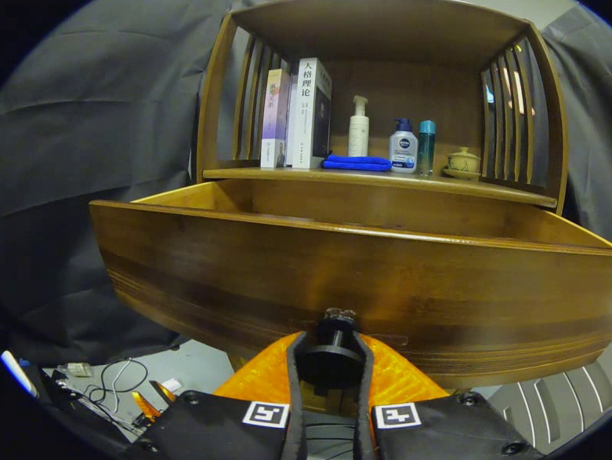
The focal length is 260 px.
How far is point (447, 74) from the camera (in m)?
0.527
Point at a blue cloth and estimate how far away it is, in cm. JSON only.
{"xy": [339, 162], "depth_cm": 50.3}
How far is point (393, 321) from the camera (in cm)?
15.2
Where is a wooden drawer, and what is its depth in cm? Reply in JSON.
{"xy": [478, 282], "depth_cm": 13.6}
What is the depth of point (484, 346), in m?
0.151
